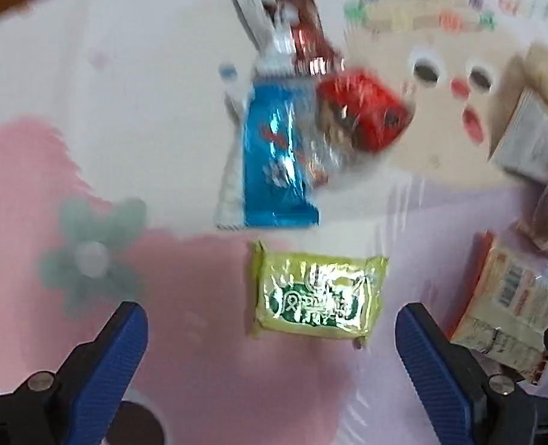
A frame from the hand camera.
Estimate the real-world distance between the spot at (184, 171) and the spot at (255, 296).
(a) 12.6 centimetres
(b) 7.8 centimetres
(c) 20.5 centimetres
(d) 4.8 centimetres
Answer: b
What's the distance to the spot at (360, 216) from the camera position?
(a) 19.7 centimetres
(b) 5.6 centimetres
(c) 10.5 centimetres
(d) 36.9 centimetres
Answer: a
How far from the camera would you say the spot at (184, 171) is?
(a) 13.6 centimetres
(b) 19.8 centimetres
Answer: b
I want to know how far the spot at (496, 368) is from the camera.
(a) 9.3 centimetres
(b) 36.8 centimetres
(c) 18.5 centimetres
Answer: c
